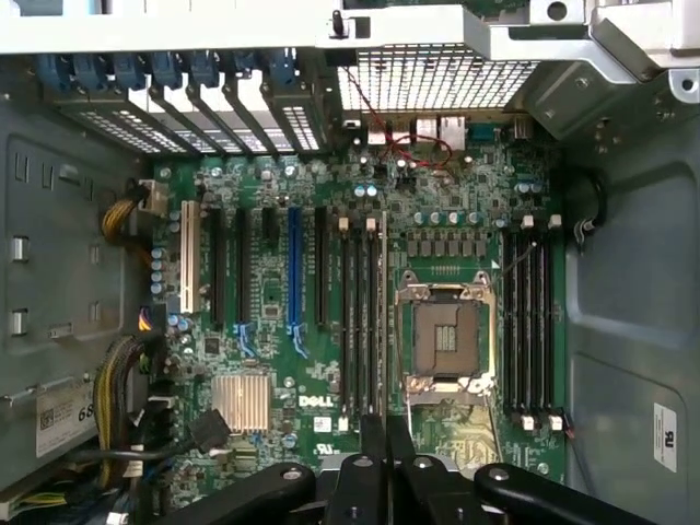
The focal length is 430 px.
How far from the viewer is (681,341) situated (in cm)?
20.7

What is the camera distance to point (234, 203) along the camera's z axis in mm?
342

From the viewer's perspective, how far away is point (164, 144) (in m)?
0.314

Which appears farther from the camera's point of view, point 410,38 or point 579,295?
point 579,295

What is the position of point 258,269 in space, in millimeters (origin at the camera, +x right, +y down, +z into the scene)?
(-71, 2, 340)

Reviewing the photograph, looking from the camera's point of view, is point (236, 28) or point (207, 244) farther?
point (207, 244)

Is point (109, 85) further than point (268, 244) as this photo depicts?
No

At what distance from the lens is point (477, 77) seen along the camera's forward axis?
0.816 ft

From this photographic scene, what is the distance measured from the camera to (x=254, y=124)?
27.3 centimetres

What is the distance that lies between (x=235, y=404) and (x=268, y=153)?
0.642 ft

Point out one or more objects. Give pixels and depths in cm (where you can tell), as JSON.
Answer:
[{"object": "CPU socket", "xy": [450, 335], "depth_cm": 33.1}, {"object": "ram", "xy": [385, 316]}]

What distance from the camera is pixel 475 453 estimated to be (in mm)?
329

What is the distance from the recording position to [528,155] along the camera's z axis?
332 mm

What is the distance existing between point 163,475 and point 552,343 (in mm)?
317

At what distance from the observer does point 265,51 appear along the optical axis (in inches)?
8.50

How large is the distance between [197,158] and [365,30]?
0.204 m

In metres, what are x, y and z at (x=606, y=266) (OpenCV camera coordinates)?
(0.169, -0.001, 0.280)

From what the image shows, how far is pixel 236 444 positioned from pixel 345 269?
162mm
